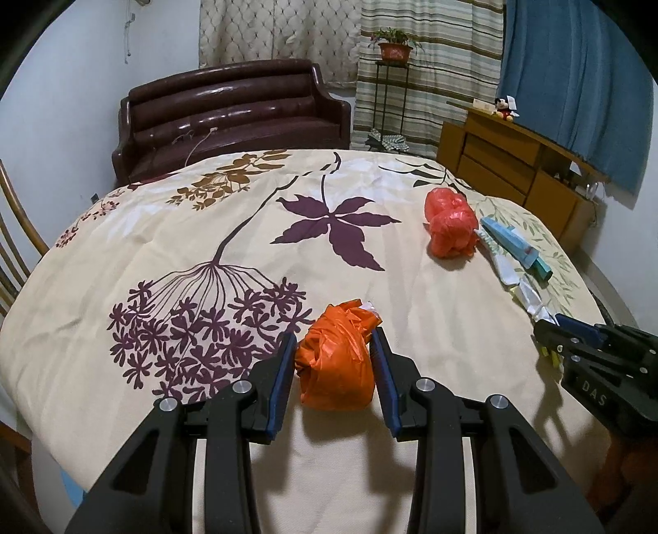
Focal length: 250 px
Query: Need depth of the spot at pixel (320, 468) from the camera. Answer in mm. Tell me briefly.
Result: I'd estimate 98 millimetres.
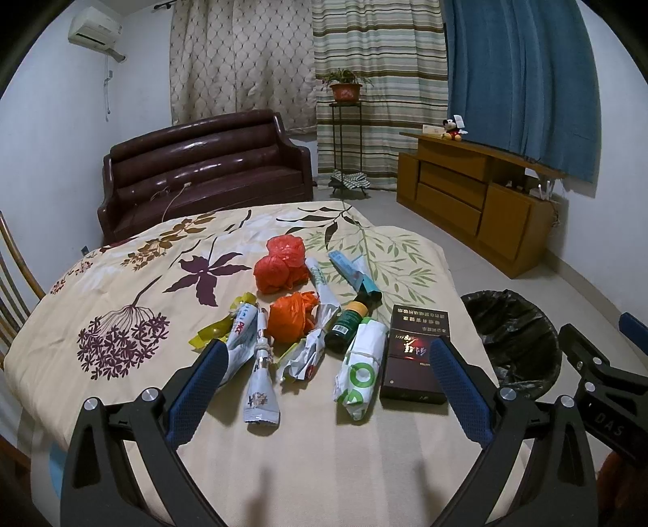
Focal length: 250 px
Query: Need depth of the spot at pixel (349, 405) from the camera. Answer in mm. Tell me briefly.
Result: I'd estimate 159 millimetres.
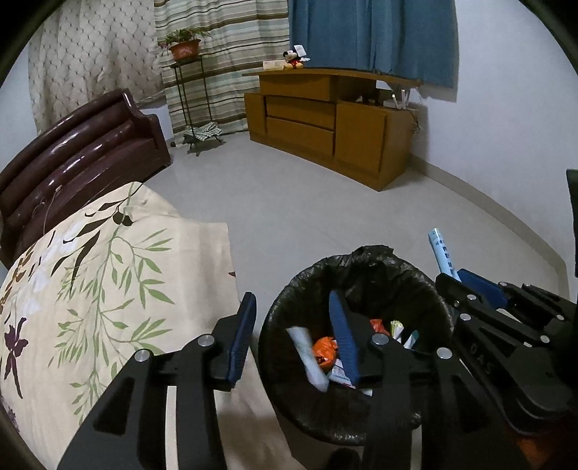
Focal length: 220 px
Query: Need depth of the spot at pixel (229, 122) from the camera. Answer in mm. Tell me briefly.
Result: I'd estimate 2018 millimetres.
